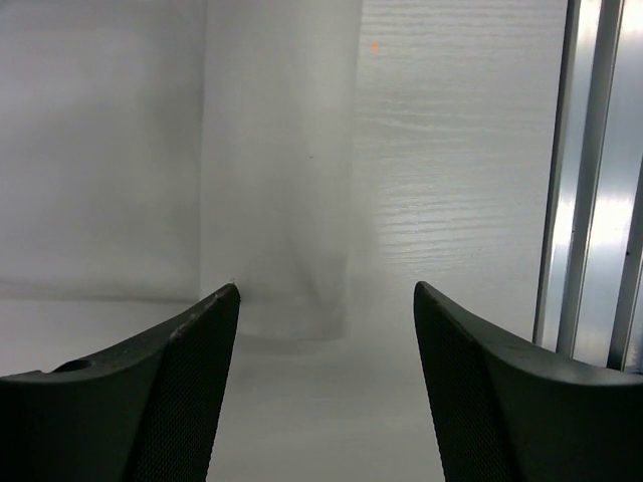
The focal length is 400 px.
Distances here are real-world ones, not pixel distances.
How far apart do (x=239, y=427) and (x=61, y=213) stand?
0.455ft

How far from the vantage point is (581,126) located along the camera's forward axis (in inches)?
7.02

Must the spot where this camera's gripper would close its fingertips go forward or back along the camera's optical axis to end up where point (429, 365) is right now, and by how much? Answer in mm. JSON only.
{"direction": "back", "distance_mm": 22}

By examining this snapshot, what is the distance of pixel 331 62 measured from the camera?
166mm

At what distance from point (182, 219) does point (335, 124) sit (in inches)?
3.22

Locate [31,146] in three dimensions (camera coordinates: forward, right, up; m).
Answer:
(0.168, -0.128, 0.042)

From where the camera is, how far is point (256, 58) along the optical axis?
0.540 ft

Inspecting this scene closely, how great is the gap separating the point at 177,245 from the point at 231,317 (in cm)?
6.2

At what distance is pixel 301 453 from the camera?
0.217 metres

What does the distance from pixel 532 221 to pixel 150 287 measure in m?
0.187

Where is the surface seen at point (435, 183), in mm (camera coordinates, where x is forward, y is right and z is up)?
(182, 50, 28)

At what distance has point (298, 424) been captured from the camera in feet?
0.696

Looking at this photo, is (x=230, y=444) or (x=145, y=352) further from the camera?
(x=230, y=444)

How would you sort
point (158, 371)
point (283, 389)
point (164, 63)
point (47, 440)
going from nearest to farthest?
point (47, 440) → point (158, 371) → point (164, 63) → point (283, 389)

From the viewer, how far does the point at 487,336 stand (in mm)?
93

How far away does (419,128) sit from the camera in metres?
0.176

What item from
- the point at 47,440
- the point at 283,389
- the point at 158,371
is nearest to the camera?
the point at 47,440

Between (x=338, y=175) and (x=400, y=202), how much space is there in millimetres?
32

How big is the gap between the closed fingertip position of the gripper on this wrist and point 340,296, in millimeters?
47

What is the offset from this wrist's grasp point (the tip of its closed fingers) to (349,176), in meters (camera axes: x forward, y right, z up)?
(0.030, 0.012, 0.049)

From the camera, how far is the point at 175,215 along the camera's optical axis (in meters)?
0.180

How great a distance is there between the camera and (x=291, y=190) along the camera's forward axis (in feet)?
0.589

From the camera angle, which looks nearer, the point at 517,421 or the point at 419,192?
the point at 517,421

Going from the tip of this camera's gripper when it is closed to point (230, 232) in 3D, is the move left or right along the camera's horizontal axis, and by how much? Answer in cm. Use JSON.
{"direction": "left", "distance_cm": 4.3}

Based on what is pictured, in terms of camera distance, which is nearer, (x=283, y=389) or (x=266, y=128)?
(x=266, y=128)

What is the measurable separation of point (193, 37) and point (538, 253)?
18.6 centimetres

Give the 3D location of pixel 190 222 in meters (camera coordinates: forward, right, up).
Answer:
(0.181, -0.063, 0.009)
